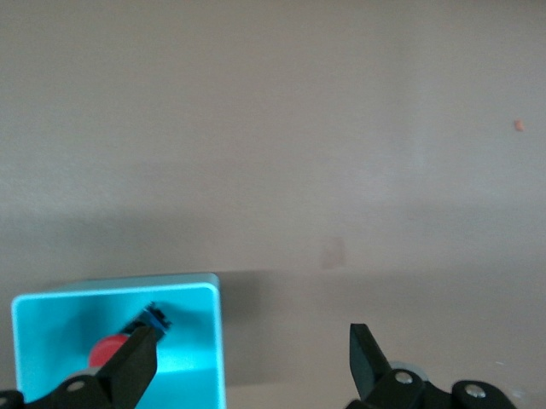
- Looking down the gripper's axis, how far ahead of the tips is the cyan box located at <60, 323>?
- 10.5 cm more.
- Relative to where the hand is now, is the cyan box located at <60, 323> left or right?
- It's left for the cyan box located at <60, 323>.
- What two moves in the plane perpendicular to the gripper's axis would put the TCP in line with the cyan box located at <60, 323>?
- Shift 17.0 cm left and 4.3 cm down.
